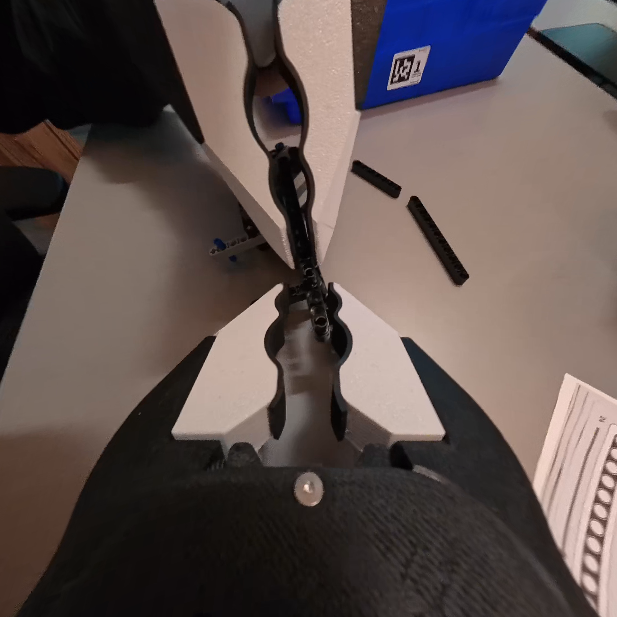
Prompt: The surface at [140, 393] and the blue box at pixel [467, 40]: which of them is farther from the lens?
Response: It would be the blue box at pixel [467, 40].

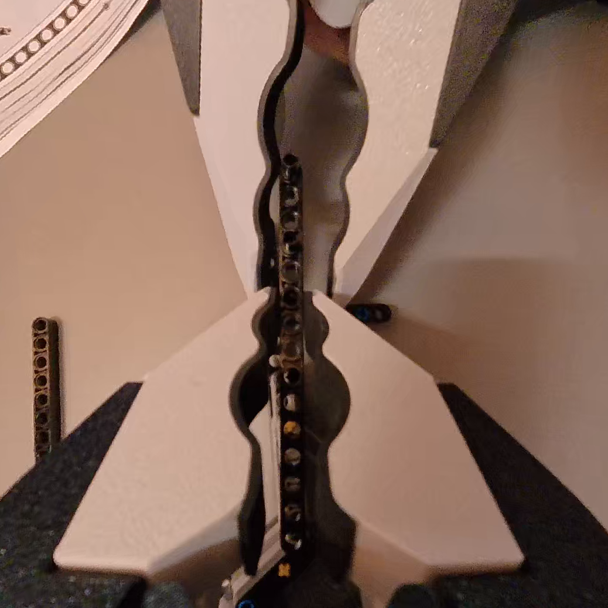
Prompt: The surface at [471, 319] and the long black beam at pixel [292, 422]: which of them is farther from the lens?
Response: It would be the surface at [471, 319].

